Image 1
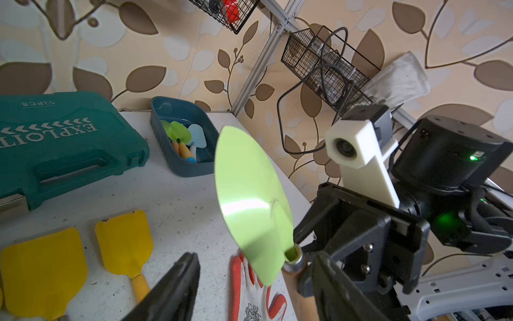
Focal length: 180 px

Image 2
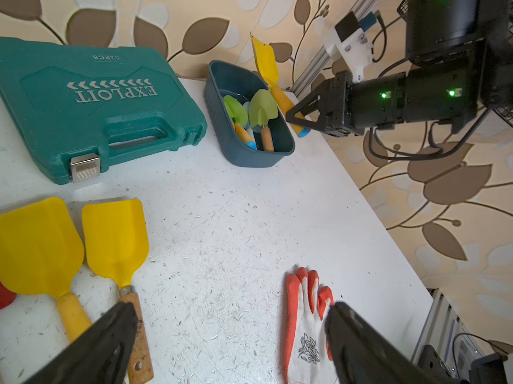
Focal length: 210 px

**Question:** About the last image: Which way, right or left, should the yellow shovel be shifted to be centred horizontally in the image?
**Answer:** right

